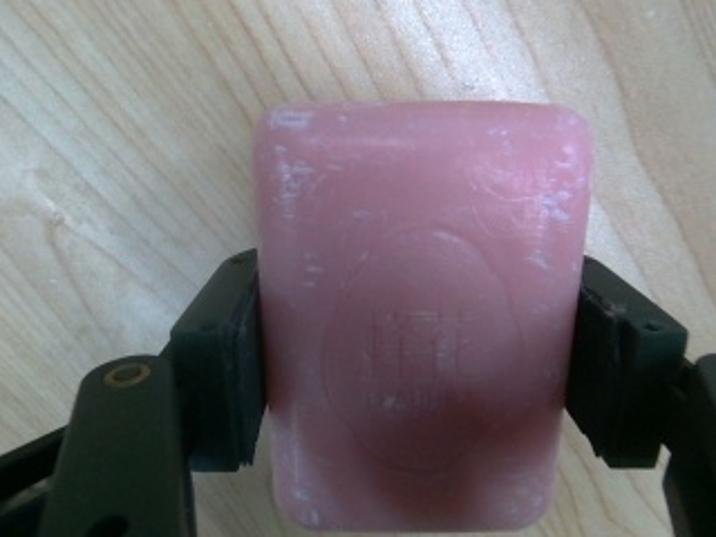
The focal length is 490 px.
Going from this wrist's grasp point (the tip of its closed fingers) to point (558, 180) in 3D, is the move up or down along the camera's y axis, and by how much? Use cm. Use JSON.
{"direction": "up", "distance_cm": 1.8}

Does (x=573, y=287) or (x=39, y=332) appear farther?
(x=39, y=332)

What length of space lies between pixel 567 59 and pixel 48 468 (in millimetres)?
114

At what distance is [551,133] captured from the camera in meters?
0.061

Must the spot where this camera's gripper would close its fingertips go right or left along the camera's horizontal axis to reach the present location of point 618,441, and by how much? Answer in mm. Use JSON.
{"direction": "right", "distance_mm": 24}

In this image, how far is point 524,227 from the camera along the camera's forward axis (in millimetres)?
64

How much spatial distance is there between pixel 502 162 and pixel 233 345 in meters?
0.043

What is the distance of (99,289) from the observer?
0.110 meters

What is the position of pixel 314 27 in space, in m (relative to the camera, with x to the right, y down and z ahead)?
(-0.009, -0.048, 0.097)

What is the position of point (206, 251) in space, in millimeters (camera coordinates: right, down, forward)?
(-33, -4, 108)

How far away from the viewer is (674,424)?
6.7 centimetres

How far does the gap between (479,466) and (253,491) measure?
7.2 centimetres

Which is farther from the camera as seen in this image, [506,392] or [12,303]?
[12,303]

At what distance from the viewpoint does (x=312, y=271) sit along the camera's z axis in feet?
0.220

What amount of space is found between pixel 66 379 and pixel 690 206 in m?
0.149

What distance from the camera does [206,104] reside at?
0.100 metres

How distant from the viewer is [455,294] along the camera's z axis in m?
0.067

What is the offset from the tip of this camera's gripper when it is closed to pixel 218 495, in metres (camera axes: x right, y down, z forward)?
(-0.049, 0.051, 0.012)

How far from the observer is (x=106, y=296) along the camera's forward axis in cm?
11.0

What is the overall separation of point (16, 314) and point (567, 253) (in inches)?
4.53

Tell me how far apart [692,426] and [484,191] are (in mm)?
42

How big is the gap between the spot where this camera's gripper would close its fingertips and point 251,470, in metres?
0.061

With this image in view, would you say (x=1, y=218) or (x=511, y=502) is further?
(x=1, y=218)

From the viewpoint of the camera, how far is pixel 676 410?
0.217 feet

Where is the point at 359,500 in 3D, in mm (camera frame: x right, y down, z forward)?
(0, 37, 78)
